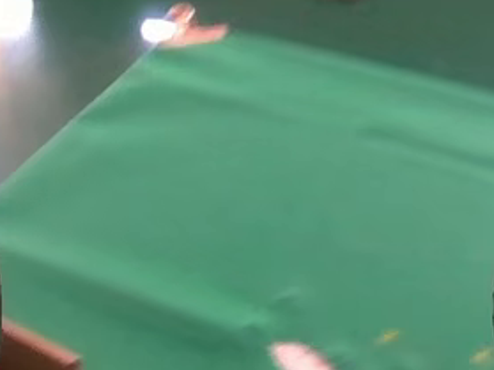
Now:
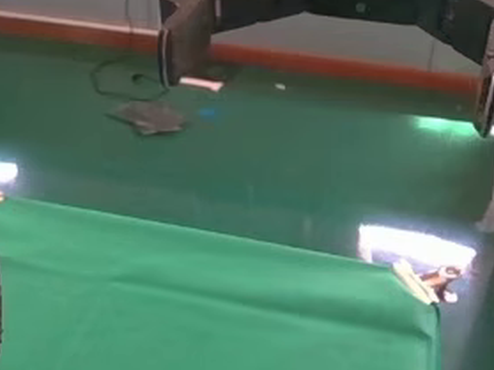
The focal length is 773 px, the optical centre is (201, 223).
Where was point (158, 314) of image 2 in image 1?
[418, 178]
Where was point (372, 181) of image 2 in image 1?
out of view
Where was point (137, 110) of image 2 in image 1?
out of view
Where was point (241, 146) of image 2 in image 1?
[432, 17]
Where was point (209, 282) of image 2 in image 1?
[477, 147]
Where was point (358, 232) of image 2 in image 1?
out of view
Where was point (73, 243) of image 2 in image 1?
[310, 90]
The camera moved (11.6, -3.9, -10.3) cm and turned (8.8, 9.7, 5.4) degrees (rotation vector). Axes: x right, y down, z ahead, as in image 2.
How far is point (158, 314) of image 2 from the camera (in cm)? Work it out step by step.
Match in image 1: (418, 178)
Lens distortion: small
With the camera's turn undone = (418, 178) rotated by (-8.8, -9.7, -5.4) degrees = (283, 283)
Disparity in x = 283 − 158 = 125 px
Pixels from centre = 283 − 201 = 82 px
Depth = (focal length × move right − pixels from centre × move ahead) / disparity = (773 × 11.6 − 82 × (-10.3)) / 125 = (8966.8 − (-844.6)) / 125 = 9811.4 / 125 = 78.5 cm
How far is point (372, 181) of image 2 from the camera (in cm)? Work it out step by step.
Match in image 1: out of view, so can't triangulate
Estimated depth ≈ 249.8 cm
